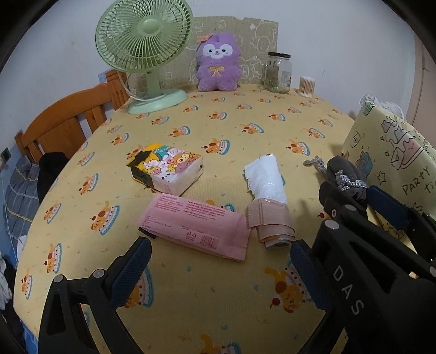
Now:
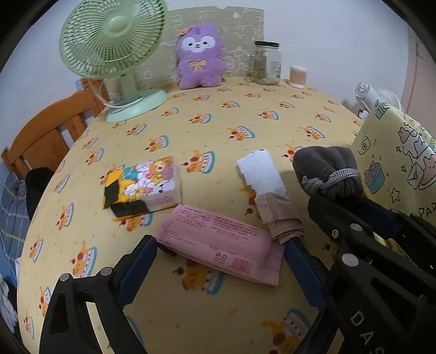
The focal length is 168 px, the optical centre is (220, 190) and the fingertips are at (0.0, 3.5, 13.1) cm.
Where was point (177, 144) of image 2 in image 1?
[198, 133]
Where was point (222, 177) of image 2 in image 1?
[235, 159]
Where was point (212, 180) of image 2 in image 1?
[227, 160]
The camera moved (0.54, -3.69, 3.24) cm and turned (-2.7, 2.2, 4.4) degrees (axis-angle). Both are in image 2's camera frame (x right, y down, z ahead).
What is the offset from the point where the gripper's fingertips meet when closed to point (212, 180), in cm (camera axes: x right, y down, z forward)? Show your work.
In image 1: (227, 160)
Lens distortion: small
Without the rotation = (227, 160) rotated by (2.7, -2.2, -4.4) degrees = (218, 152)
Disparity in y = 152 - 180 = -28 px
Pixels from centre = 152 - 190 = -38 px
Depth = (focal length * move down - pixels from centre * move ahead) / disparity = (168 * (-3.69) - (-38) * 3.24) / (-28) = (-619.92 - (-123.12)) / (-28) = -496.8 / (-28) = 17.7 cm
Right of the camera: about -0.7 cm
Down from the camera: about -1.1 cm
Offset = (right, down, depth) - fingertips = (-0.7, -1.1, 17.7) - (0.0, 3.5, 13.1) = (-0.7, -4.6, 4.6) cm
Would the fingertips close on that exact spot? no
